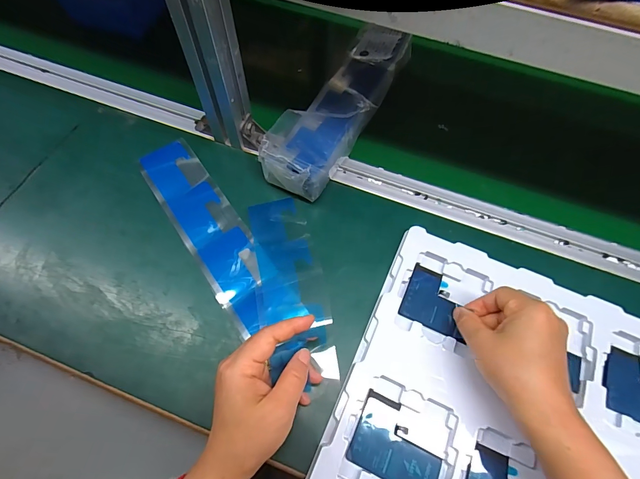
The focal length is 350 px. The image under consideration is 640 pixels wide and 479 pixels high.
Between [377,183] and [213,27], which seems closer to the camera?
[213,27]

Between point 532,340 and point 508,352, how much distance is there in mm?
20

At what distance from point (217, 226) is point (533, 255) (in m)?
0.359

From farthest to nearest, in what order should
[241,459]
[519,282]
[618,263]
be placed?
1. [618,263]
2. [519,282]
3. [241,459]

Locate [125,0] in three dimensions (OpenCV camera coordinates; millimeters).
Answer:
(-273, -335, 490)

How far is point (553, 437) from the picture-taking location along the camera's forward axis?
0.242 metres

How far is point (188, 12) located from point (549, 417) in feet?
1.420

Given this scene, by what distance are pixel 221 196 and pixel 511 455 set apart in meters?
0.386

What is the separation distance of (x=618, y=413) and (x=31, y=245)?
611 millimetres

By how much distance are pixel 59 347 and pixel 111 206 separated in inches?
6.22

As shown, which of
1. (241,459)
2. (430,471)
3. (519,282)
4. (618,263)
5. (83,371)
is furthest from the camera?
(618,263)

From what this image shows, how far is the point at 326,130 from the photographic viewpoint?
428 mm

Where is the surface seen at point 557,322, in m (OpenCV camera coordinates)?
(0.194, 0.068, 0.285)

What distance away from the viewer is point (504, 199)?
0.543 meters

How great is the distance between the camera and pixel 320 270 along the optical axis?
0.375 metres

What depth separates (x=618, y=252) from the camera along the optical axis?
0.410 meters

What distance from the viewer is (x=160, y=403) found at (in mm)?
315

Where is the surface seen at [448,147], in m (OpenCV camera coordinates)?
(0.202, -0.145, 0.549)

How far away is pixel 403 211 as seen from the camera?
42.2cm

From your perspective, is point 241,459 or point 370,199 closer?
point 241,459

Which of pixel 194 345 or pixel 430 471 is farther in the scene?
pixel 194 345

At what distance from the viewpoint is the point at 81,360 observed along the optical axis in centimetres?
33.3

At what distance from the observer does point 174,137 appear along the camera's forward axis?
0.454 m
